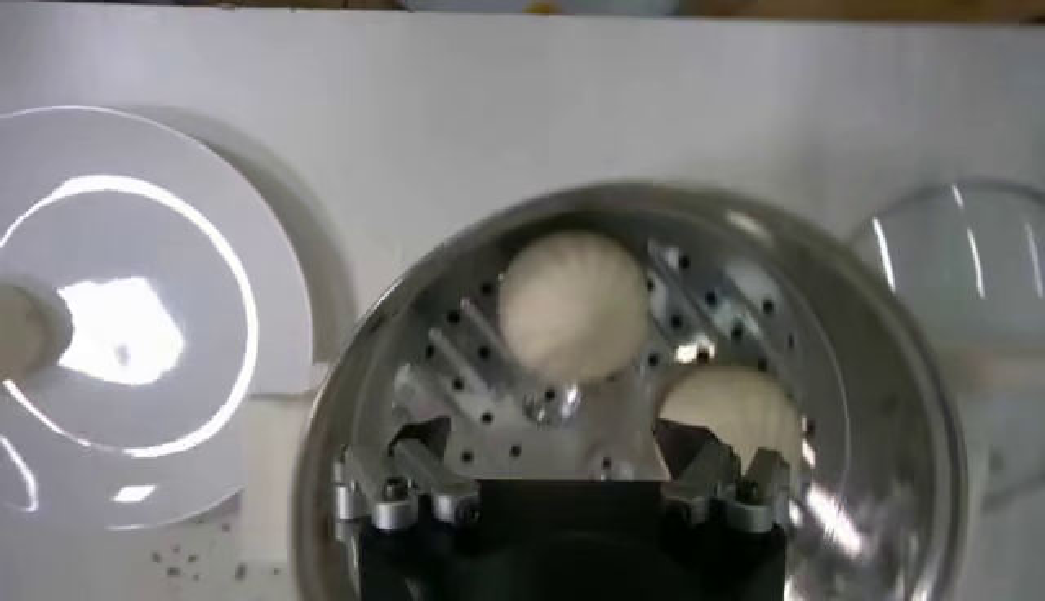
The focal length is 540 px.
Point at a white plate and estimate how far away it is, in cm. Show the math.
Location: (139, 231)
Edges: (156, 124), (156, 525)
Size in the image = 525 − 124 = 401 px
Physical size ≈ 31.5 cm
Depth = focal length × physical size / size in the image = 540 × 31.5 / 401 = 42.4 cm
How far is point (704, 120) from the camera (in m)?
0.43
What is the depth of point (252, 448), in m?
0.25
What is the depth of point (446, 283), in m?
0.28
